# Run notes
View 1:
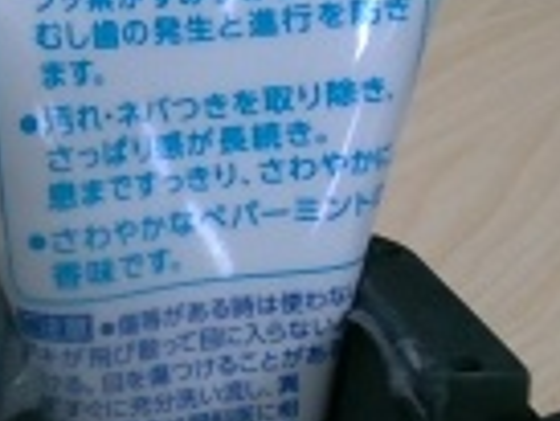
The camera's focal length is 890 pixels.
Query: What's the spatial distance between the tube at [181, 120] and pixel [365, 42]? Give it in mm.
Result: 18 mm.
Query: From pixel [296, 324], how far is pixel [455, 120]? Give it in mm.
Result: 286 mm.
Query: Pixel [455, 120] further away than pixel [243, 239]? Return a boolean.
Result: True
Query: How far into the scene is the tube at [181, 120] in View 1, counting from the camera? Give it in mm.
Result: 78 mm.
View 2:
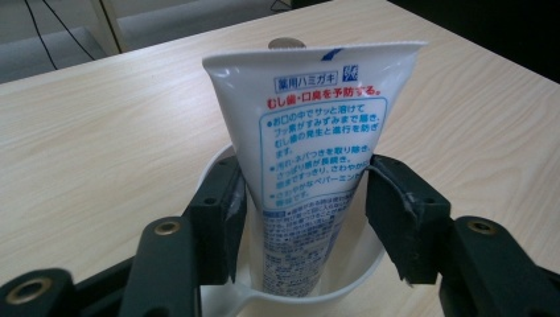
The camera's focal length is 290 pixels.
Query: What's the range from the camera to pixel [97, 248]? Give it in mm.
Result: 187 mm.
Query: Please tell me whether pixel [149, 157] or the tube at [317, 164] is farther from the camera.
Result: Pixel [149, 157].
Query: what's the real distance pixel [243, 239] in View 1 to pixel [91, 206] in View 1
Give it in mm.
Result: 14 mm.
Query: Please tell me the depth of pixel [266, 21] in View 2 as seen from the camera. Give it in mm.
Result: 404 mm.
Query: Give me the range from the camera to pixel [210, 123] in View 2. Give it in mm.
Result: 268 mm.
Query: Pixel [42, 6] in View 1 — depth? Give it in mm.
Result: 73 mm.
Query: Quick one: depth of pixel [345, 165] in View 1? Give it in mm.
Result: 84 mm.
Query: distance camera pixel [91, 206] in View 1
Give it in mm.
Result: 78 mm.
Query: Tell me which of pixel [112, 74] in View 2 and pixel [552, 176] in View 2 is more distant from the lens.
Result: Pixel [112, 74] in View 2.
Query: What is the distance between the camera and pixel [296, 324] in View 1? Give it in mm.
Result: 86 mm.
